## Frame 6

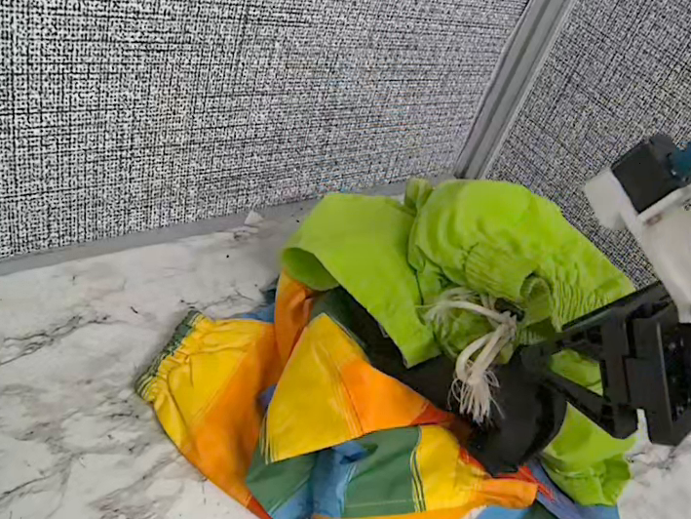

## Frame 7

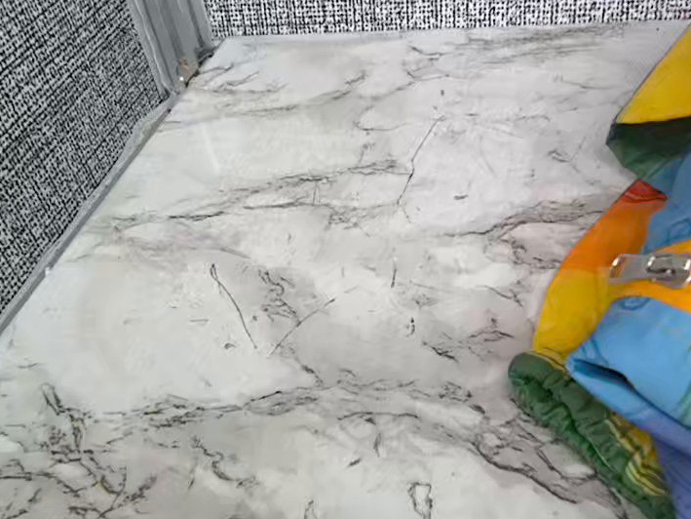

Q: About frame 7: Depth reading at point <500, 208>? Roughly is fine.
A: 32 cm
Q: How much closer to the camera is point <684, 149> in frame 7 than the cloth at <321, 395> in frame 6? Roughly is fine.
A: 17 cm
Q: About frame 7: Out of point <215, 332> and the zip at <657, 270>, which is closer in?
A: The zip at <657, 270>
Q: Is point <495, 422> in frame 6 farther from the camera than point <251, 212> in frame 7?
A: Yes
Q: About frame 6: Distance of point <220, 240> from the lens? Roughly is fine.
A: 64 cm
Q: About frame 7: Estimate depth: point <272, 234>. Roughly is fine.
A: 34 cm
